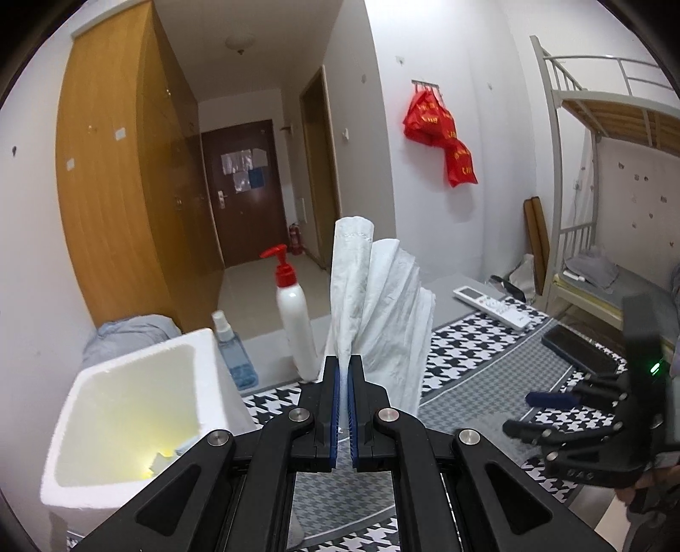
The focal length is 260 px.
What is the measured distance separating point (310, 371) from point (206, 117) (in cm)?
393.0

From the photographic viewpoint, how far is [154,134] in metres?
1.028

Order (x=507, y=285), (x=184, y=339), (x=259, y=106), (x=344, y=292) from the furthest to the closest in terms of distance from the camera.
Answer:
(x=259, y=106), (x=507, y=285), (x=184, y=339), (x=344, y=292)

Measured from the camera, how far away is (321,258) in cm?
295.9

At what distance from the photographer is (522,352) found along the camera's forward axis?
355mm

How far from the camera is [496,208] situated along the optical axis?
5.286 ft

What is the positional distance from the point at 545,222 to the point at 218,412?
2580 millimetres

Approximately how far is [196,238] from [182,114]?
129.9 centimetres

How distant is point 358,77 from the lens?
117.2 centimetres

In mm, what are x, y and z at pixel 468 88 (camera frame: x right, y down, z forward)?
(839, -1373, 1176)

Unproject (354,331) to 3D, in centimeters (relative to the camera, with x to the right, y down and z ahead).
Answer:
(0.6, 1.7, 12.2)

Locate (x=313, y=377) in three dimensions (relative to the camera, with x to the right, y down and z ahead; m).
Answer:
(-0.042, 0.122, 0.376)

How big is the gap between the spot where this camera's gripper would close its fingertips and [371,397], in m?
0.042

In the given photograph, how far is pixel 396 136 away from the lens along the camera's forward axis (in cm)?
117.2

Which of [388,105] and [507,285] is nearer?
[388,105]

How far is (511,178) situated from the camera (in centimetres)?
157.0

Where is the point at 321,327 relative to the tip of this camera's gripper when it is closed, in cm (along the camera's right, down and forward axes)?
(-3.9, 2.8, 37.5)

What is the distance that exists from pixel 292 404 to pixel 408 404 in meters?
0.239

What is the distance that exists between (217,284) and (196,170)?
141.2 centimetres

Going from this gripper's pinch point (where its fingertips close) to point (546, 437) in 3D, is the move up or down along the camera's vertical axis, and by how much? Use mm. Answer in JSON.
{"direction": "down", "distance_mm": 75}

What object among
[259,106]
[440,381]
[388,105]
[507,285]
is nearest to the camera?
[440,381]

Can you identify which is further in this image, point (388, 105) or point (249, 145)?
point (249, 145)

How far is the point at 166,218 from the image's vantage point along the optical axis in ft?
4.154

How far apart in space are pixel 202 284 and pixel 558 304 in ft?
9.350

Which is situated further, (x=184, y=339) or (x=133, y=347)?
(x=133, y=347)

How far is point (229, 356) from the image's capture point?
0.349 m

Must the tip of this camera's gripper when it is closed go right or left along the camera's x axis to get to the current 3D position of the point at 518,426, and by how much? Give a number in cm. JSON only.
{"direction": "right", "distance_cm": 14.8}
